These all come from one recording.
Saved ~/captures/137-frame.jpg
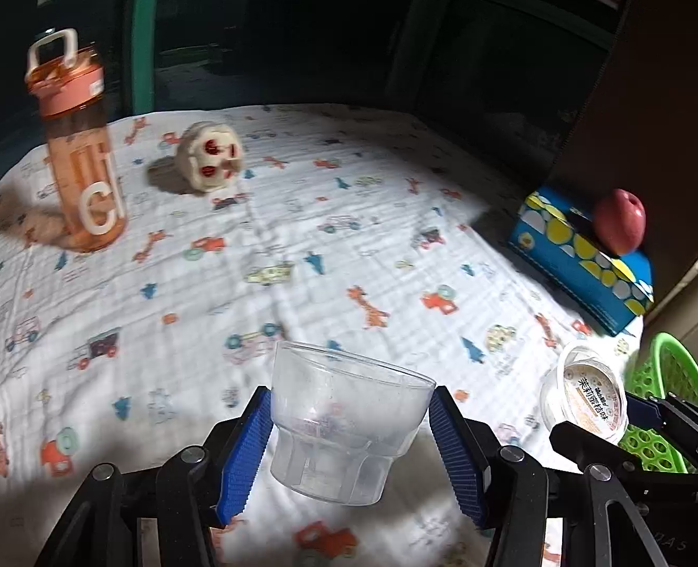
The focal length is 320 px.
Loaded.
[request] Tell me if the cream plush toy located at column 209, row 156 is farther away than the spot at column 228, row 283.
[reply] yes
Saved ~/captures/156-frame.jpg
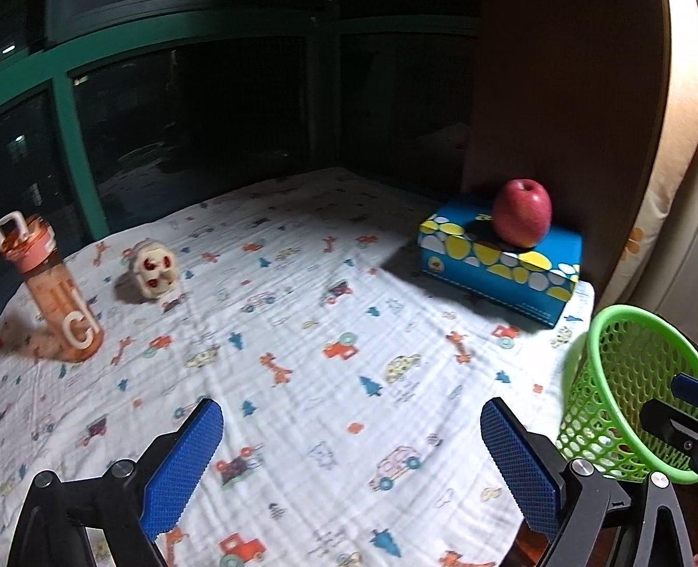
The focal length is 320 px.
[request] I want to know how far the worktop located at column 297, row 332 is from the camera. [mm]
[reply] About 390 millimetres from the camera.
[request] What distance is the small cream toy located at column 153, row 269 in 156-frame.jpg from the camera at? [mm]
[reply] I'd estimate 412 millimetres.
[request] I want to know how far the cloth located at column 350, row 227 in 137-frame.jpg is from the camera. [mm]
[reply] Somewhere near 370 millimetres.
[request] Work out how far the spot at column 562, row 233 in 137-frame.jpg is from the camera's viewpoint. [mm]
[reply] Depth: 344 millimetres.
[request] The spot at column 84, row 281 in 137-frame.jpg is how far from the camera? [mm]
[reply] Estimated at 244 millimetres.
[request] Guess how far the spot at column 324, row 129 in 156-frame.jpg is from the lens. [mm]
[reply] The spot at column 324, row 129 in 156-frame.jpg sits about 823 millimetres away.
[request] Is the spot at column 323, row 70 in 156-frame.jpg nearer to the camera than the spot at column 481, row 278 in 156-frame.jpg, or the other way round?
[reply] Going with the spot at column 481, row 278 in 156-frame.jpg.
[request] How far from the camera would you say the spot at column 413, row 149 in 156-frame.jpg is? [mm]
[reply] That's 712 millimetres.
